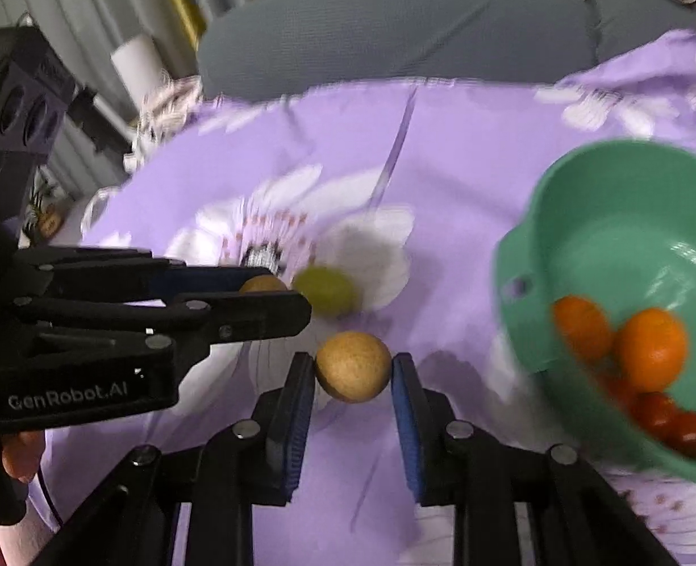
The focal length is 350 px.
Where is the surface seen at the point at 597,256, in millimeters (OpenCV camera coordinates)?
(167, -17, 190)

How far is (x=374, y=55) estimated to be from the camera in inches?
19.33

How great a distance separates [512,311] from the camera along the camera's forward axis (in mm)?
125

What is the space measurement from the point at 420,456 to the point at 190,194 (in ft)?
1.438

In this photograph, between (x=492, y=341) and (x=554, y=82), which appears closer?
(x=492, y=341)

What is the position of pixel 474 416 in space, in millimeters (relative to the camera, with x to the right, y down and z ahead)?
(57, 60, 142)

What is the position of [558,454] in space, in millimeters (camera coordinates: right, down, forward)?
(48, 40, 63)

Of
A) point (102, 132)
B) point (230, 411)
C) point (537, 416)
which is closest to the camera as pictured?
point (537, 416)

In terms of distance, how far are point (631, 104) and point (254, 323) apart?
0.494 metres

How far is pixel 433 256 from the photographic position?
219 mm

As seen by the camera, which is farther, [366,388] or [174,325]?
[366,388]

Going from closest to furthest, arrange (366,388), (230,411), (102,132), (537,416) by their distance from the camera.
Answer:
(366,388)
(537,416)
(230,411)
(102,132)

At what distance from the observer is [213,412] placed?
0.210 meters

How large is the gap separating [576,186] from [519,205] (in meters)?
0.067

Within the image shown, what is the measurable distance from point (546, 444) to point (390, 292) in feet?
0.448

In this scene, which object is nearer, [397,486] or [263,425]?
[263,425]

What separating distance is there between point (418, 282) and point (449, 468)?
0.520 ft

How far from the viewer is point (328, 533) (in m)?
0.136

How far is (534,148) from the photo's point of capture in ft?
0.947

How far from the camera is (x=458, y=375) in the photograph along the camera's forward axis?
16.5 centimetres

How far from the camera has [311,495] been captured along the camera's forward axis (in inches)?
6.09

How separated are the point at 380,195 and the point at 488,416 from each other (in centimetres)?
18.1

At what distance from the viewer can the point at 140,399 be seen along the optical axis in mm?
68
